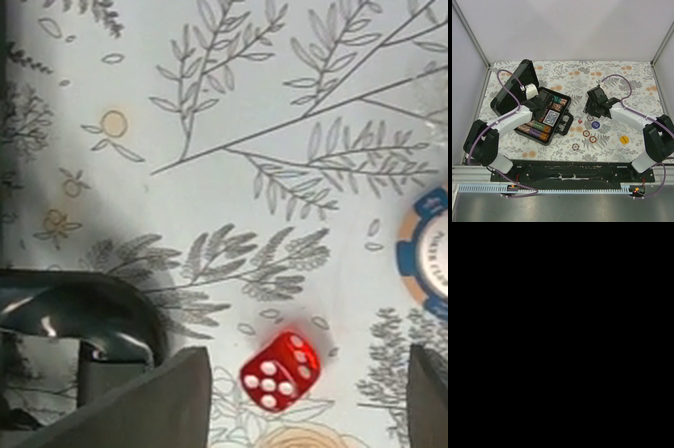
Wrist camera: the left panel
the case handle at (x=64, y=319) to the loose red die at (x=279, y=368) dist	6.5 centimeters
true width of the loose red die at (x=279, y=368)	2.3 centimeters
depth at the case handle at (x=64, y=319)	21.8 centimeters
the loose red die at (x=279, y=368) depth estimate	21.5 centimeters
